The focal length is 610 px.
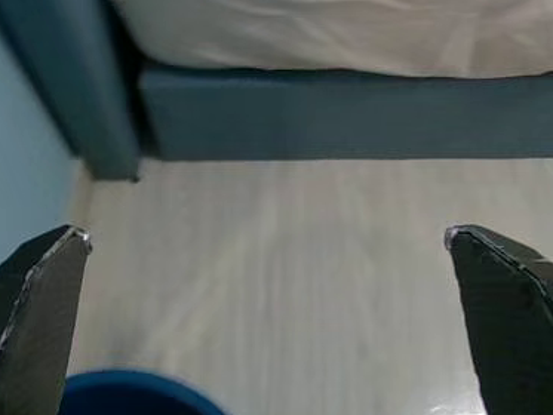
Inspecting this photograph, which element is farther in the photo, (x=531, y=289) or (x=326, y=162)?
(x=326, y=162)

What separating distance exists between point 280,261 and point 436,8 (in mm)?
422

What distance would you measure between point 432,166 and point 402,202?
8.3cm

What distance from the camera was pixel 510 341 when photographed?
0.300ft

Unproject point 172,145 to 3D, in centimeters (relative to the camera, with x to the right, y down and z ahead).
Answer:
(-16.8, -10.0, 98.1)

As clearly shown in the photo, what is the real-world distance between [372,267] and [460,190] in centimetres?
19.1

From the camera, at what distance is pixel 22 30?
27.17 inches

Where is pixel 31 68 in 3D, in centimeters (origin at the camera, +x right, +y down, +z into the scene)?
(-31.3, -17.8, 75.7)

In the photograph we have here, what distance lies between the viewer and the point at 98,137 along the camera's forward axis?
890mm

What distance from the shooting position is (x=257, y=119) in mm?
911

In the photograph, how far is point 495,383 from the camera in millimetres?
96

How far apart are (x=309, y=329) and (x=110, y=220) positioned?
0.36 meters

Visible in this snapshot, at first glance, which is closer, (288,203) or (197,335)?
(197,335)

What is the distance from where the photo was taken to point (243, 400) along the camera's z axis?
829mm

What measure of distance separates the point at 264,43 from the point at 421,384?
0.48 m

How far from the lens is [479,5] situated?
683 millimetres

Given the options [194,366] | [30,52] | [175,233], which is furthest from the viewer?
[175,233]

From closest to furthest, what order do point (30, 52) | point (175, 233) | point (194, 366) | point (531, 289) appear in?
point (531, 289)
point (30, 52)
point (194, 366)
point (175, 233)

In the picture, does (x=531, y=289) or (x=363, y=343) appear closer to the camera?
(x=531, y=289)

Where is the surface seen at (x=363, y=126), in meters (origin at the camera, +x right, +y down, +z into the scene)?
(0.129, -0.121, 0.923)

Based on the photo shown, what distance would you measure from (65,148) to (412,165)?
0.54m

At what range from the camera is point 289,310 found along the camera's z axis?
34.99 inches

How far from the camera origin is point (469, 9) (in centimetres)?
68.9
